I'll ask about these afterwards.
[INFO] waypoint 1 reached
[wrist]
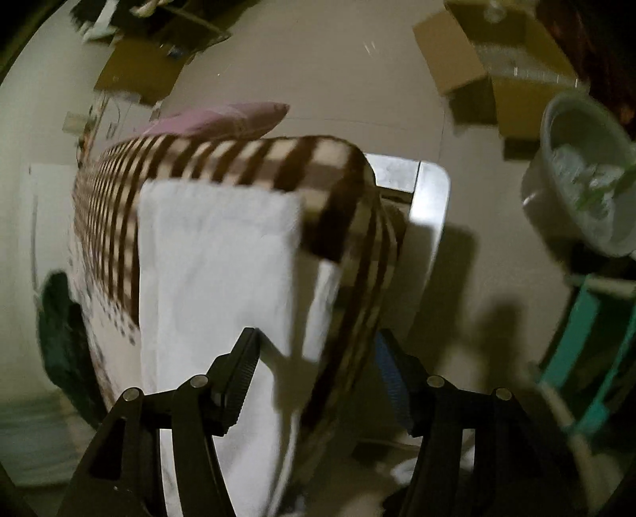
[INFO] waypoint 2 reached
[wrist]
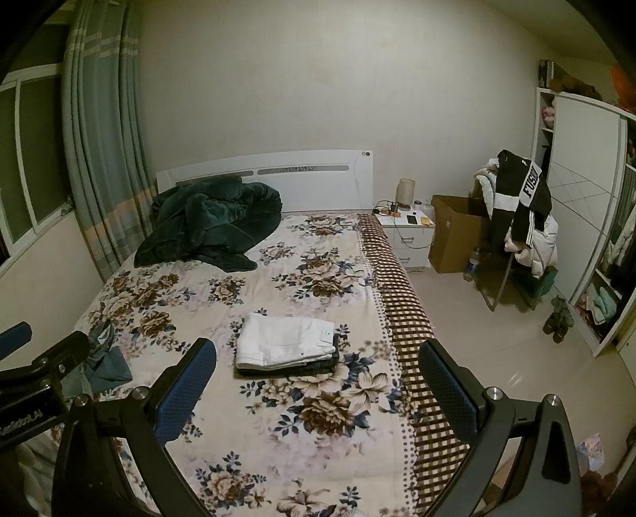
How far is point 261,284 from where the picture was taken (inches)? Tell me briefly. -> It's roughly 44 inches from the lens.
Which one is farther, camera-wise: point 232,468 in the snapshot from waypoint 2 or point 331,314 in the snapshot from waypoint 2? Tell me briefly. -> Point 331,314 in the snapshot from waypoint 2 sits farther back.
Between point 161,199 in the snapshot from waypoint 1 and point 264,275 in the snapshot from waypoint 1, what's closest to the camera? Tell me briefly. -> I'd say point 264,275 in the snapshot from waypoint 1.
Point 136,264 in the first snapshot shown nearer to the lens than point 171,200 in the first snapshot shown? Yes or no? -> No
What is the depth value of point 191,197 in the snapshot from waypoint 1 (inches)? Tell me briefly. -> 5 inches.
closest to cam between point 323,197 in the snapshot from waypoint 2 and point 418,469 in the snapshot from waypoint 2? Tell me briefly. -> The closer one is point 418,469 in the snapshot from waypoint 2.
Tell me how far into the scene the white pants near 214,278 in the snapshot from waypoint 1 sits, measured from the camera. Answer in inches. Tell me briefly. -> 5 inches or so.
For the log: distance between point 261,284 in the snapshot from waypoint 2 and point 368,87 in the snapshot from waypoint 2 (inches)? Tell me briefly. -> I get 62 inches.
